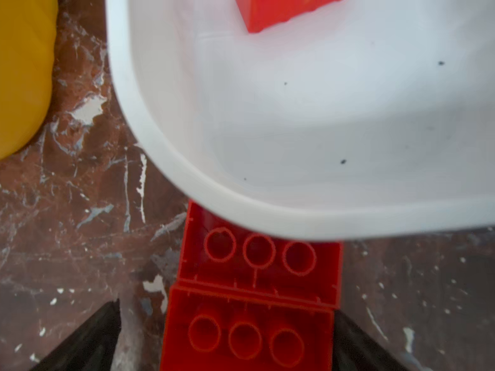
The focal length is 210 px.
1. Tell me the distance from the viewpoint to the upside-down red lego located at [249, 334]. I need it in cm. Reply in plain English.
That's 8.6cm.
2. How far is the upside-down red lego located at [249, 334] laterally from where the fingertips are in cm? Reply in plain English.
1.4cm to the right, more or less.
